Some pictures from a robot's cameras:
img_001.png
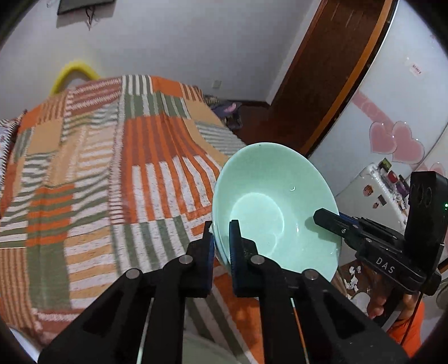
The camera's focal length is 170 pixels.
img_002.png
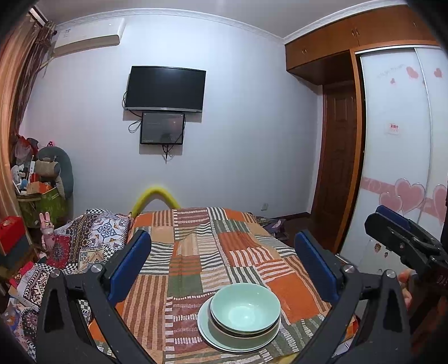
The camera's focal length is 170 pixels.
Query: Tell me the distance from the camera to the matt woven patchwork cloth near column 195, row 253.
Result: roughly 25.1 in
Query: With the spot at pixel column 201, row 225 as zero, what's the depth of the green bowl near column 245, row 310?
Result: roughly -23.0 in
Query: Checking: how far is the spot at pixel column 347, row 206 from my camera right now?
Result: roughly 48.0 in
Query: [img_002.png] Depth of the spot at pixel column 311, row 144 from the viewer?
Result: roughly 87.9 in
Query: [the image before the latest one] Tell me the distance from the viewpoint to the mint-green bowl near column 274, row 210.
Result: roughly 7.3 in
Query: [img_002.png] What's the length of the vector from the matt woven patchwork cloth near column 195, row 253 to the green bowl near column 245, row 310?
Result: roughly 14.2 in
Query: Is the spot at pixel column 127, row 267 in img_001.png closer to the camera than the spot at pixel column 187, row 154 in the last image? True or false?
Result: true
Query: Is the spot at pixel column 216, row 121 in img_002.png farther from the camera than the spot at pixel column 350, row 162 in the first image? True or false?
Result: true
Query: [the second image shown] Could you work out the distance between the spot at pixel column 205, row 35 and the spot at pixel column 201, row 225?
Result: roughly 74.2 in
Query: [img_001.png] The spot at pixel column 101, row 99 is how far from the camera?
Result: roughly 15.3 in
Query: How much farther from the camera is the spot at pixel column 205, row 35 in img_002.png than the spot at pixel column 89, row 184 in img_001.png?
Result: 45.6 in
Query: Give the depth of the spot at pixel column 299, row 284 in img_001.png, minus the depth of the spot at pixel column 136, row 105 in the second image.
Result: -48.2 in
